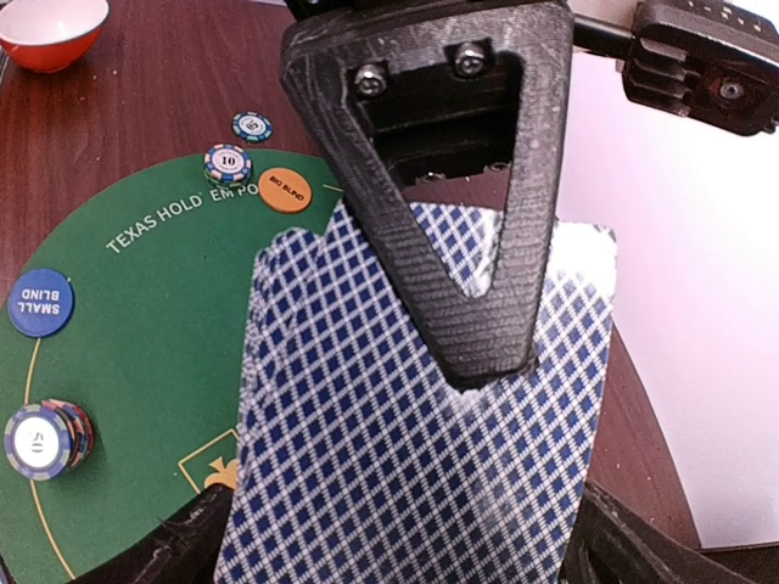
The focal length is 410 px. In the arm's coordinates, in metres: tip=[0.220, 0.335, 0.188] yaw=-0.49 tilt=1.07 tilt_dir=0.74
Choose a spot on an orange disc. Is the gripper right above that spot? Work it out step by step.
Orange disc: pixel (285, 189)
Spot straight below the gripper: (401, 510)
Gap right in the image ≈ -0.011 m
Gap up in the image ≈ 0.257 m
Image right, in the arm's axes = (cos(yaw), sin(yaw)) = (cos(-0.49), sin(-0.49)) = (0.882, -0.471)
Image up, in the arm's axes = (-sin(yaw), cos(yaw)) = (0.471, 0.882)
Move = gap right · image right + gap up · image up = -0.011 · (0.882, -0.471) + 0.257 · (0.471, 0.882) = (0.111, 0.232) m
New position = tip + move = (0.220, 0.335) + (0.111, 0.232) = (0.331, 0.567) m
Length of the move = √(0.111² + 0.232²) = 0.257 m
Lined up (within 0.02 m)? 0.257 ≥ 0.02, so no
